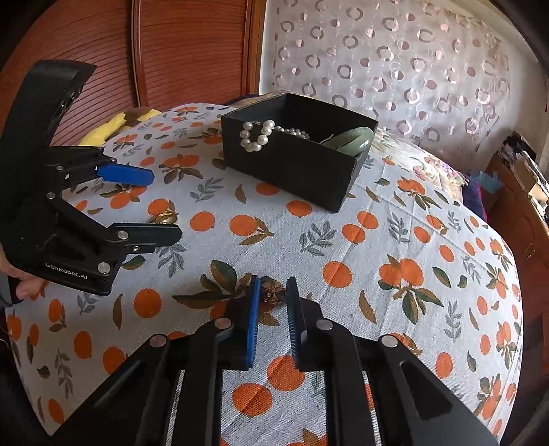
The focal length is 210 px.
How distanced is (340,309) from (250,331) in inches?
2.77

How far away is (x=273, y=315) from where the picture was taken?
12.0 cm

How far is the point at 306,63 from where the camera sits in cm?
155.3

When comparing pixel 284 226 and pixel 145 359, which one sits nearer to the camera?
pixel 145 359

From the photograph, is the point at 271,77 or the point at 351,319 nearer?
the point at 351,319

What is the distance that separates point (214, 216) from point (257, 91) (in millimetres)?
2387

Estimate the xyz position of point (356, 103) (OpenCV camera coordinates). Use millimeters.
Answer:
(782, -1204, 1609)

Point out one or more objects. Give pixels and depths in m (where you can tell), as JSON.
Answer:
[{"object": "pearl bracelet", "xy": [256, 136]}, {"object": "black box", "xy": [292, 161], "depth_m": 0.165}, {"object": "green bangle", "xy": [353, 139]}]

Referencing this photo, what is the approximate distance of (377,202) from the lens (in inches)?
7.67

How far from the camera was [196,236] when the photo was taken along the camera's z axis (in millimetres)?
153

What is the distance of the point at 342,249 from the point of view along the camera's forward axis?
0.154 m

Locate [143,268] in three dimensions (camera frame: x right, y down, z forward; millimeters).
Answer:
(-93, 27, 131)

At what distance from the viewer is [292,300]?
9.9 cm

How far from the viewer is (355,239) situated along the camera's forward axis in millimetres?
161

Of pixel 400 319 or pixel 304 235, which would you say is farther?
pixel 304 235

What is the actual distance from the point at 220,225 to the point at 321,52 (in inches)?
84.04

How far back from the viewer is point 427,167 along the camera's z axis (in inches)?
33.27

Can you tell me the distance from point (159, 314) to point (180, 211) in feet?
0.295
